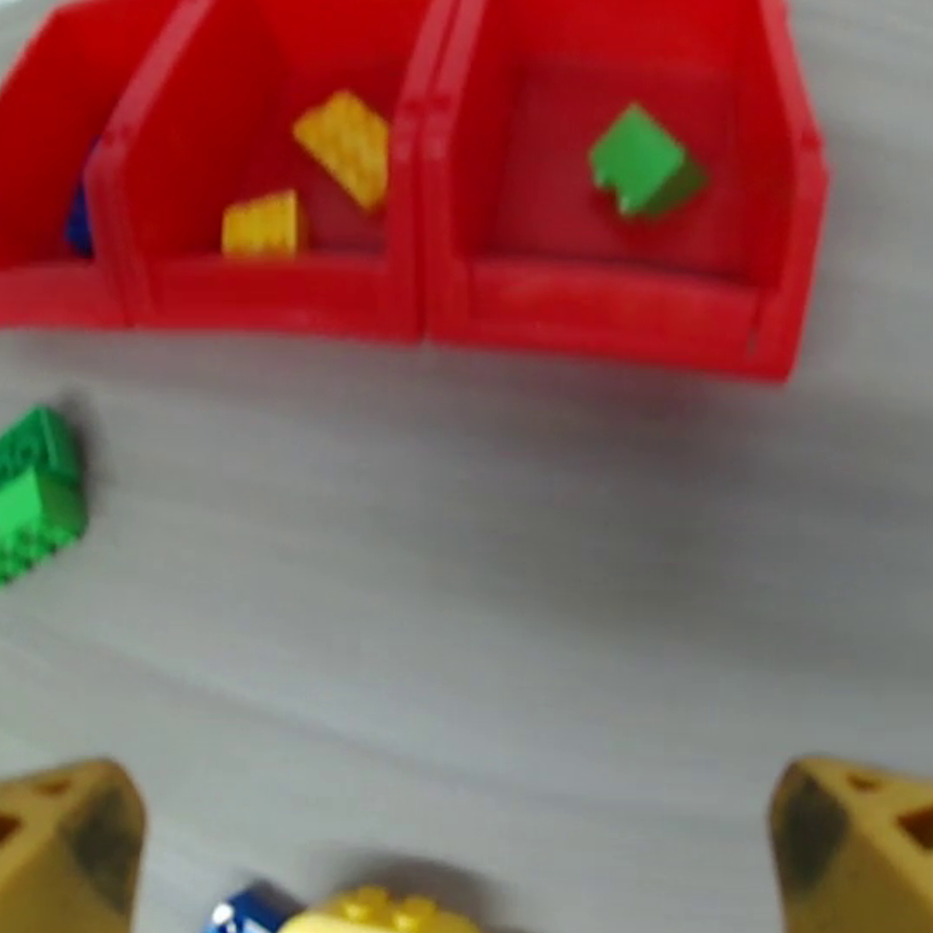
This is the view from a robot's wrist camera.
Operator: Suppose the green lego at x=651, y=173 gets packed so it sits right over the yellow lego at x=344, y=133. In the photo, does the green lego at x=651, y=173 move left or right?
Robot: left
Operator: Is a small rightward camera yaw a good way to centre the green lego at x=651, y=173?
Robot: yes
